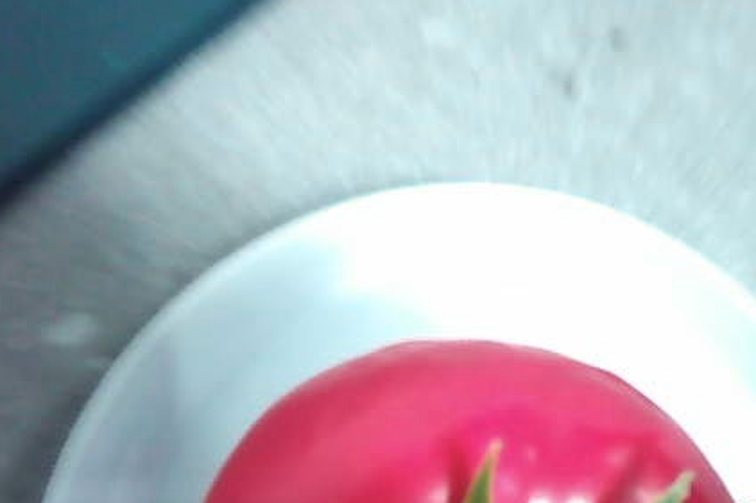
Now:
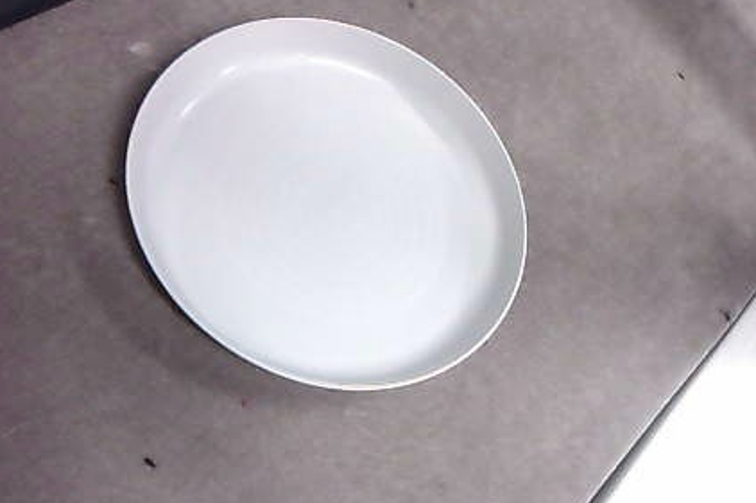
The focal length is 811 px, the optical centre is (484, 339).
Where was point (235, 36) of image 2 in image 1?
[239, 270]
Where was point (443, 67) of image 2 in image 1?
[643, 197]
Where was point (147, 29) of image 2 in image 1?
[83, 283]
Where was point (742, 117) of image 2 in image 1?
out of view
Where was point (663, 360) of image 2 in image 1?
out of view
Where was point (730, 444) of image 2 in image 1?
out of view
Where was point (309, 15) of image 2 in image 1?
[382, 164]
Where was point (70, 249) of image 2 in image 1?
out of view
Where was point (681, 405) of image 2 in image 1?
out of view
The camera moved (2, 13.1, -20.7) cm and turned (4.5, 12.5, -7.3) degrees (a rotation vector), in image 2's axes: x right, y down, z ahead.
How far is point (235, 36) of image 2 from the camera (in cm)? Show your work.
Same point in image 1: (239, 270)
Lens distortion: small
Without the rotation = (239, 270) rotated by (-4.5, -12.5, 7.3) degrees = (39, 285)
Shift in y = 285 - 36 = 249 px
Pixels from centre = 285 - 339 = -54 px
Depth = (focal length * move down - pixels from centre * move ahead) / shift = (811 * 13.1 - (-54) * (-20.7)) / 249 = (10624.1 - 1117.8) / 249 = 9506.3 / 249 = 38.2 cm
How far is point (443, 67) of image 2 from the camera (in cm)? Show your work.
Same point in image 1: (643, 197)
Lens distortion: small
Without the rotation = (643, 197) rotated by (-4.5, -12.5, 7.3) degrees = (476, 274)
Shift in y = 274 - 67 = 207 px
Pixels from centre = 274 - 339 = -65 px
Depth = (focal length * move down - pixels from centre * move ahead) / shift = (811 * 13.1 - (-65) * (-20.7)) / 207 = (10624.1 - 1345.5) / 207 = 9278.6 / 207 = 44.8 cm
